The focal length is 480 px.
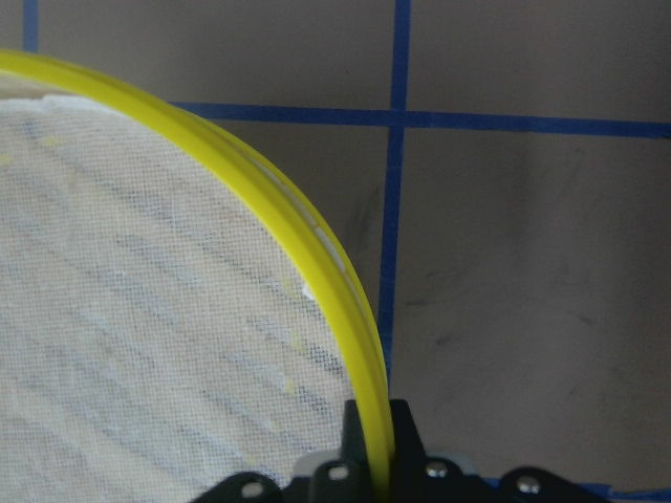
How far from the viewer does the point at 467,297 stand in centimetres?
31.7

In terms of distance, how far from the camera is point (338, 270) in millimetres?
122

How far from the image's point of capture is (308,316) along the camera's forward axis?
150 mm

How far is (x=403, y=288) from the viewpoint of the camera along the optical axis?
1.042 feet

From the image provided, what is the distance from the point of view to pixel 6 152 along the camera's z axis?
0.494 feet

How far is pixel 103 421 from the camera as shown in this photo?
0.520 feet

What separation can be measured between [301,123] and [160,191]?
0.178 metres

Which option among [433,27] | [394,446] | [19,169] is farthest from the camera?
[433,27]

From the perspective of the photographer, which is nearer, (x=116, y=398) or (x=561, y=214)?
(x=116, y=398)

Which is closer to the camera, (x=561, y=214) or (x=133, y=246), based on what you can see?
(x=133, y=246)

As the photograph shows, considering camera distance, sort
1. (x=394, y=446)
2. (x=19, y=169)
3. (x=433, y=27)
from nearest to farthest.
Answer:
(x=394, y=446)
(x=19, y=169)
(x=433, y=27)

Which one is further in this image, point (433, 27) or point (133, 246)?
point (433, 27)

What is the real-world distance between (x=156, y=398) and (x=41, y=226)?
0.217 feet

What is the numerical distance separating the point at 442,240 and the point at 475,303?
0.047 m

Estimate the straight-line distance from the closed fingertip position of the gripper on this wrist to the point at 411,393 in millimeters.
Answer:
170

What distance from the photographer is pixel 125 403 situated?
157 mm

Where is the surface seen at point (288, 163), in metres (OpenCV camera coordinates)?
(-0.034, -0.055, 0.315)

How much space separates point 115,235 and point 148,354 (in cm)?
3.9

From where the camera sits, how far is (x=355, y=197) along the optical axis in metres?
0.315

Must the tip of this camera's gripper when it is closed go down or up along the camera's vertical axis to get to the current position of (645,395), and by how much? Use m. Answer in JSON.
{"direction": "down", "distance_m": 0.037}

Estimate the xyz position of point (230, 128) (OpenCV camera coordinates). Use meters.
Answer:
(-0.072, -0.078, 0.314)

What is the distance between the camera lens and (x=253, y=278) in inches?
5.95

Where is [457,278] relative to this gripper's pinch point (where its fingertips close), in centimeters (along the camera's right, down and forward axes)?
(6.5, -4.1, 15.7)

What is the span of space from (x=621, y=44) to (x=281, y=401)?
30.4 cm

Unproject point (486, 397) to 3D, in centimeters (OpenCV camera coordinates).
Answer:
(9.6, 9.9, 32.1)

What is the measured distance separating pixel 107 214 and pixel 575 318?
28.5cm

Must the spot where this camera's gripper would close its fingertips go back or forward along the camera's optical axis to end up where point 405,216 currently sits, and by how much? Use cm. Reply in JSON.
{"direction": "forward", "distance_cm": 15.5}
